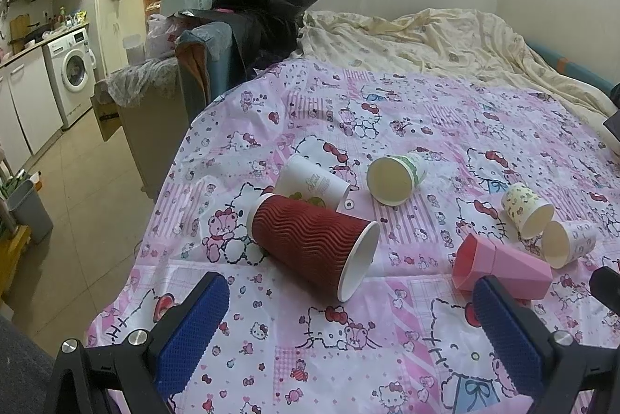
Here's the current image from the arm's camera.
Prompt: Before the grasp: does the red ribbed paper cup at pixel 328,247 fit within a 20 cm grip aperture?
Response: Yes

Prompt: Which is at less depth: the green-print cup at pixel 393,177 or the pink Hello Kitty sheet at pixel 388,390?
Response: In the comparison between the green-print cup at pixel 393,177 and the pink Hello Kitty sheet at pixel 388,390, the closer to the camera is the pink Hello Kitty sheet.

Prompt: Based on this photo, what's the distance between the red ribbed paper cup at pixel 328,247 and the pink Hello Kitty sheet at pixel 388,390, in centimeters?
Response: distance from the red ribbed paper cup at pixel 328,247 to the pink Hello Kitty sheet at pixel 388,390 is roughly 14.1 cm

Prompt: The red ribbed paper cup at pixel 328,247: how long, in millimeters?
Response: The overall length of the red ribbed paper cup at pixel 328,247 works out to 140 mm.

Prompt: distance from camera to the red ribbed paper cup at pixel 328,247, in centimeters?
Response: Along the camera's viewing axis, the red ribbed paper cup at pixel 328,247 is 25.4 cm out.

